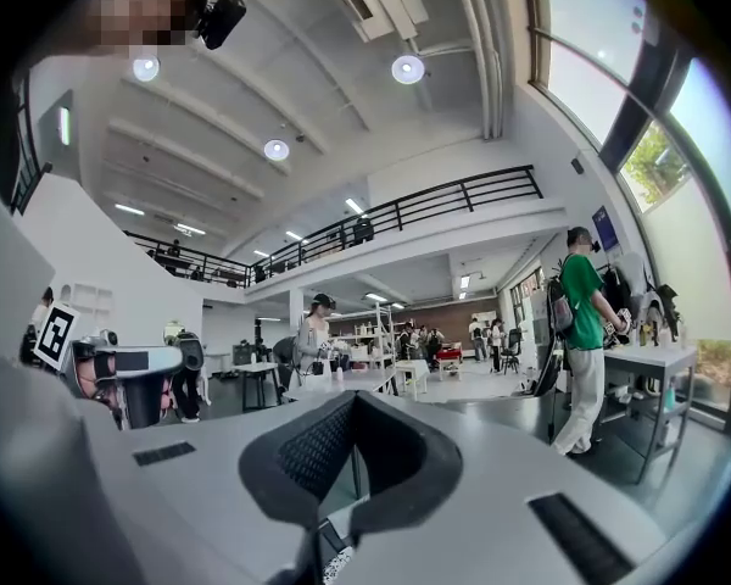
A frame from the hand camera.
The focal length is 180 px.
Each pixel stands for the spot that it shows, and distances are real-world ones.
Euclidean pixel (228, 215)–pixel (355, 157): 5.58m
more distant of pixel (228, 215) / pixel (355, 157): pixel (228, 215)
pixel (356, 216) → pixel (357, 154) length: 1.90m
